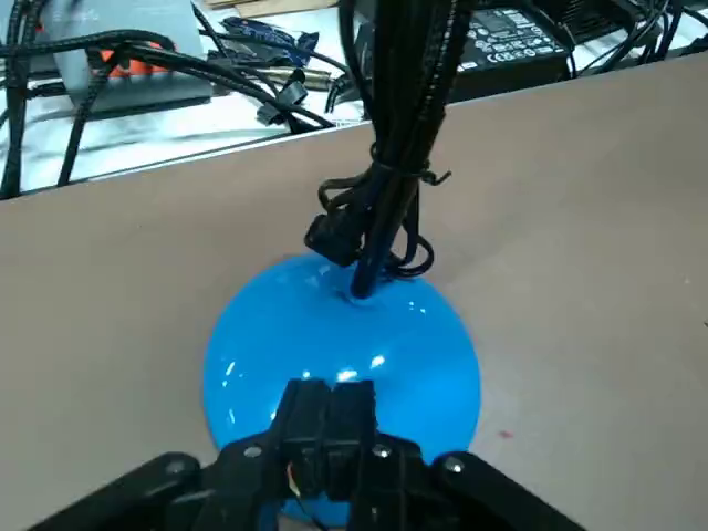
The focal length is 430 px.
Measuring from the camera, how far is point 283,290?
0.749 feet

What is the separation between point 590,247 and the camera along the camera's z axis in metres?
0.296

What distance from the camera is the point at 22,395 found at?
0.194 meters

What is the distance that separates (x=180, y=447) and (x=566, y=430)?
0.631ft

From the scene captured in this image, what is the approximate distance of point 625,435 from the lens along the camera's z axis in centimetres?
22.7

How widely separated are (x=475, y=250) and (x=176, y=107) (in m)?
0.241

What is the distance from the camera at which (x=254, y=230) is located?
0.261m

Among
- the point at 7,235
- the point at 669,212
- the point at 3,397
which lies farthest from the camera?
the point at 669,212

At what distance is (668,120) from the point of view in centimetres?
39.7

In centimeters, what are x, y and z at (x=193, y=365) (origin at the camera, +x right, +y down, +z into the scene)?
(-8.2, 4.8, 21.2)

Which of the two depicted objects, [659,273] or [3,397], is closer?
[3,397]

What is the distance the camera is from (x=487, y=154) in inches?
13.08

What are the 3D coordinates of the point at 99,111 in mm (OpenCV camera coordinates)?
(-182, -112, 299)

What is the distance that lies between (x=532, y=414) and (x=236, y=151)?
246 mm

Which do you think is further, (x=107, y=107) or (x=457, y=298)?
(x=107, y=107)

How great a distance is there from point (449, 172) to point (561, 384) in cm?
15.9

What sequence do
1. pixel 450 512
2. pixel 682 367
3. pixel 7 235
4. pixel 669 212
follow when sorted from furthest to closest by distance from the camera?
pixel 669 212, pixel 682 367, pixel 7 235, pixel 450 512

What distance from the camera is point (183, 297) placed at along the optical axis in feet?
0.758

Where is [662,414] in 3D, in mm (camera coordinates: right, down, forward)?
(170, 80, 236)

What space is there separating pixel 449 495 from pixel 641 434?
0.635ft

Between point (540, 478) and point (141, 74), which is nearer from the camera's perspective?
point (540, 478)

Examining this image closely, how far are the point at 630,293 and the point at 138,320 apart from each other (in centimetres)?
29.8

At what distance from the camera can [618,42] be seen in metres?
0.478
